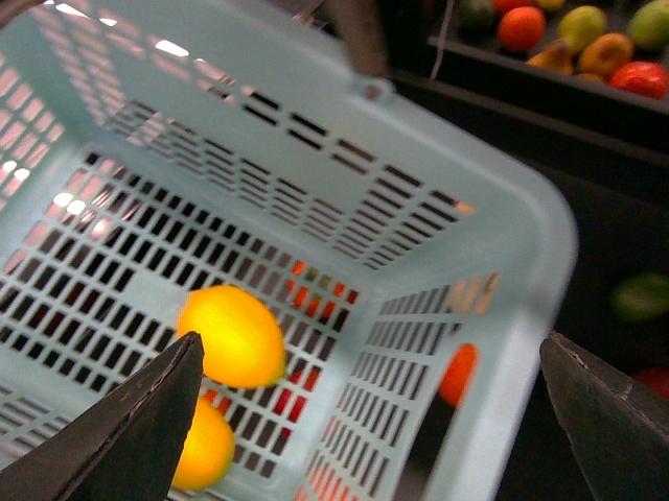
Q1. If we only count the gripper's forward direction, how far is the basket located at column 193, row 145 from the fingertips in inches? Answer in JSON.
A1. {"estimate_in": 9.3}

Q2. Relative to the hand, does the lemon located at column 240, row 331 fall on the left or right? Answer in JSON.
A2. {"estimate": "left"}

Q3. Is the target, the basket, left or right of where the fingers are? Answer in JSON.
A3. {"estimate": "left"}

Q4. How far forward, along the gripper's axis, is the lemon located at column 240, row 331 from the tips of the jaws in inches? Answer in JSON.
A4. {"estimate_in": 6.4}

